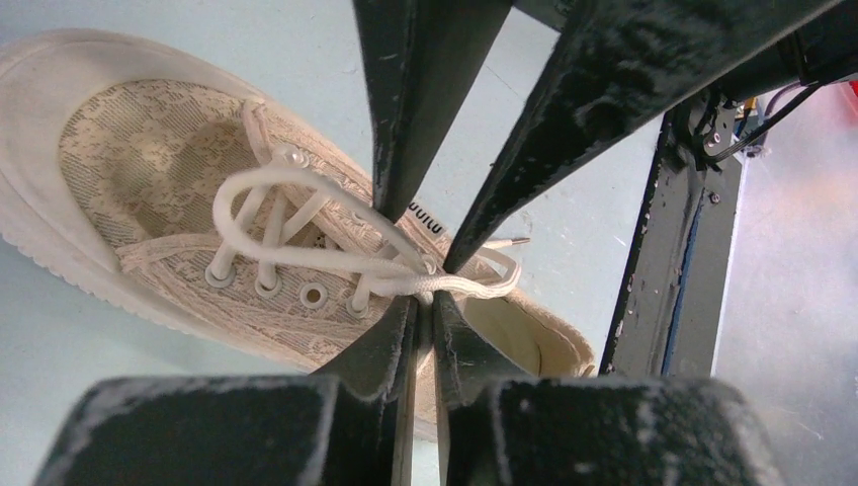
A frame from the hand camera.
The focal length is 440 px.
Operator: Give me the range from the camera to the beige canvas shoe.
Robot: 15.0 cm
